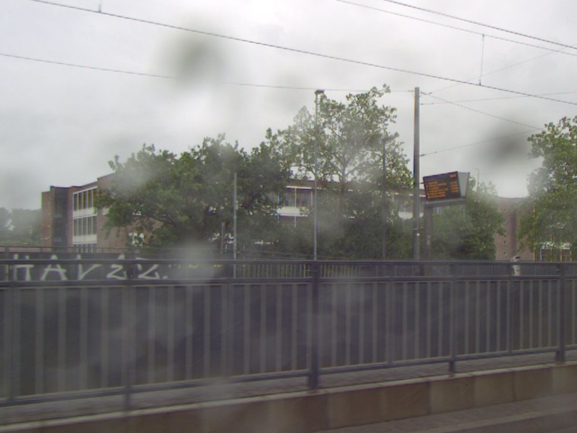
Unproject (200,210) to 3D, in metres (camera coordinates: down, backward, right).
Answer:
(-0.30, -36.62, -5.11)

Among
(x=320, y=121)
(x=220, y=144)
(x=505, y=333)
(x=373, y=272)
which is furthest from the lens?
(x=320, y=121)

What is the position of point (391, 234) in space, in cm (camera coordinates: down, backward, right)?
(99, -3650, 612)

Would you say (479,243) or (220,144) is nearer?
(220,144)

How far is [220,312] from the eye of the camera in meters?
4.44

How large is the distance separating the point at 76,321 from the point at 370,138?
102ft

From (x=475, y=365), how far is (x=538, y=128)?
46736 millimetres

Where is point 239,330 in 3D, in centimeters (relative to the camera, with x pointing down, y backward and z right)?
(80, -453, -35)

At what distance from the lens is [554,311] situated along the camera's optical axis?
6.06 metres

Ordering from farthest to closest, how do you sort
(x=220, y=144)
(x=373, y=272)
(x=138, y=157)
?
(x=220, y=144) → (x=138, y=157) → (x=373, y=272)

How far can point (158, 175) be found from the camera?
111 ft

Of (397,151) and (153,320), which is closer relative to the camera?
(153,320)

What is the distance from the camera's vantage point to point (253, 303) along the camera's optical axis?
458 cm

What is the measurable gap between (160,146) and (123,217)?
5403 millimetres

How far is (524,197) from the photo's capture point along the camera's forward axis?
46.0 metres

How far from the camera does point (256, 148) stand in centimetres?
3591

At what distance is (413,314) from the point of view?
213 inches

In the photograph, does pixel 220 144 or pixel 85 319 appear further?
pixel 220 144

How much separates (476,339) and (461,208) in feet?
120

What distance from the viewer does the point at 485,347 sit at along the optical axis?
221 inches

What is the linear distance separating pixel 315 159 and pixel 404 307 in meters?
30.9

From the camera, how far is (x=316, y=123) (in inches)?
1441

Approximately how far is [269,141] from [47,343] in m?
32.5
